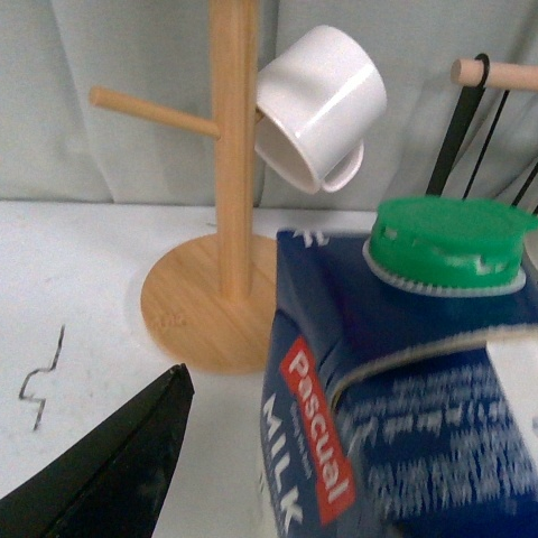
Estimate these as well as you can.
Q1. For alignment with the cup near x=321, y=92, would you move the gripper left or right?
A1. Pretty sure it's left.

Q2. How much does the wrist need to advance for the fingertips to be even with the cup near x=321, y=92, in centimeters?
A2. 16.8cm forward.

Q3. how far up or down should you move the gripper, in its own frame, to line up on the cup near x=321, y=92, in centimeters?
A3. You'd move 3.6cm up.

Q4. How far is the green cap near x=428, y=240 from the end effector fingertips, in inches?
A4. 1.5in.

